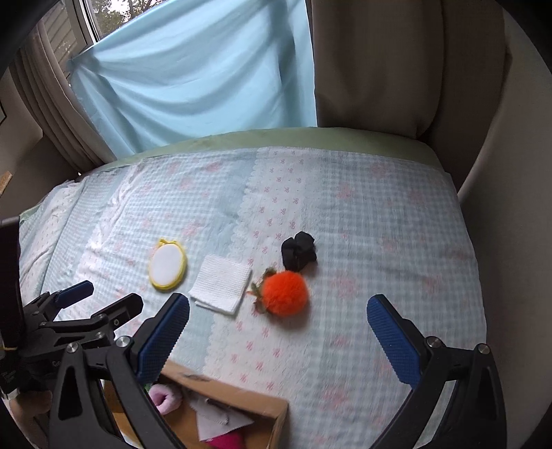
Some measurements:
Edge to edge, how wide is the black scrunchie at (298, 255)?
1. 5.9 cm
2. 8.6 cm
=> 1
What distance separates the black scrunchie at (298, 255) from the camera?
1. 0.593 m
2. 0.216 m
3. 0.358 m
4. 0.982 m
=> 3
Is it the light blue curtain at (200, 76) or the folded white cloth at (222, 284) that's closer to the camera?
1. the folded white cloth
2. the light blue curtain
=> 1
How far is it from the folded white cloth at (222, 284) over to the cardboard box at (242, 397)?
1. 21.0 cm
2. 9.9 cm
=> 1
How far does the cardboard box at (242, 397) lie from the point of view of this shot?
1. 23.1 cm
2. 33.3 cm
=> 1
